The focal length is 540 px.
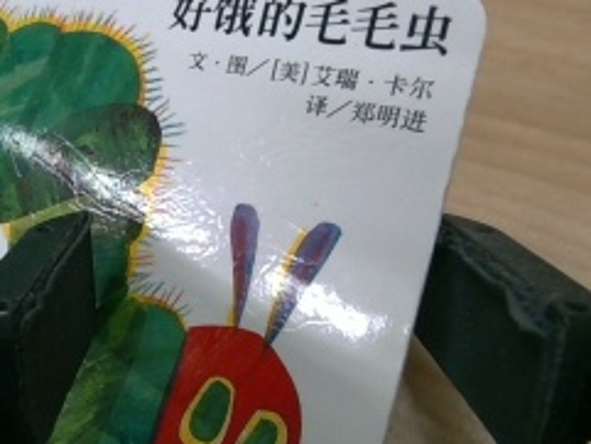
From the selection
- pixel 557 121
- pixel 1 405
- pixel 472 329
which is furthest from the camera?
pixel 557 121

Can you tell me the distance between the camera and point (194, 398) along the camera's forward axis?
0.084 metres

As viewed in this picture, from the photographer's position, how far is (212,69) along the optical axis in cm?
8.8

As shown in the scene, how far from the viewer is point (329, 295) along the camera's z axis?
3.20 inches

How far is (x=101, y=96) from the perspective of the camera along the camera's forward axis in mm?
93

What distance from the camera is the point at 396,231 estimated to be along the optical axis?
8.0 cm

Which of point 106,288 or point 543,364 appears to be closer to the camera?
point 543,364

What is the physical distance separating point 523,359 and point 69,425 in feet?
0.236

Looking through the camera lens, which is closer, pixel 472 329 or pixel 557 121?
pixel 472 329

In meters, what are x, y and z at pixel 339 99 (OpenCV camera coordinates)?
(0.006, -0.019, 0.083)

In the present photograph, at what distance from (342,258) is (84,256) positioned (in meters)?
0.040

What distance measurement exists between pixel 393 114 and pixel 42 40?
68 mm

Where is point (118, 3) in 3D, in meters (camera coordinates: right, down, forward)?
(-0.033, -0.041, 0.094)

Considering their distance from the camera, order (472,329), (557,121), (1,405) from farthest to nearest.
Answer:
1. (557,121)
2. (472,329)
3. (1,405)

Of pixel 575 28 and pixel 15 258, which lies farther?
pixel 575 28

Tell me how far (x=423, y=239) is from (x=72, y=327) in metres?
0.053

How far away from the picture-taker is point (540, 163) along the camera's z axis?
0.459 feet

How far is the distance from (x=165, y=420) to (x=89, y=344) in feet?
0.058

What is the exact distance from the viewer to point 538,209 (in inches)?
5.29

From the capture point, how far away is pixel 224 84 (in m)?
0.087

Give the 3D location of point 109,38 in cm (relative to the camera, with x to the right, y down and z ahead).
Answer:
(-3.4, -3.4, 9.4)

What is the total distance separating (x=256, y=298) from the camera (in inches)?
3.28

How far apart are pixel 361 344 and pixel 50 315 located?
4.4cm
